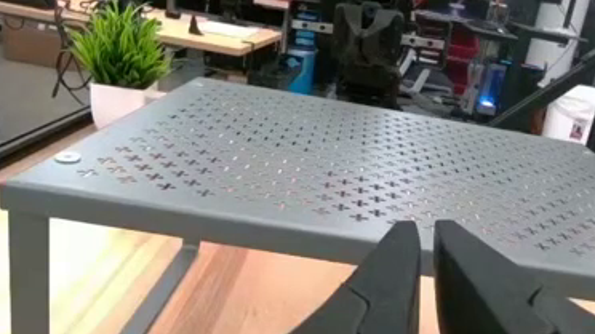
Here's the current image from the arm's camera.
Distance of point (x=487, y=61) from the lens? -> It's about 3.321 m away.
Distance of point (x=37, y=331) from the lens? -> It's about 0.232 m away.
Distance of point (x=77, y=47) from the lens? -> It's about 0.702 m away.
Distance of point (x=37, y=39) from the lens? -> It's about 3.825 m away.
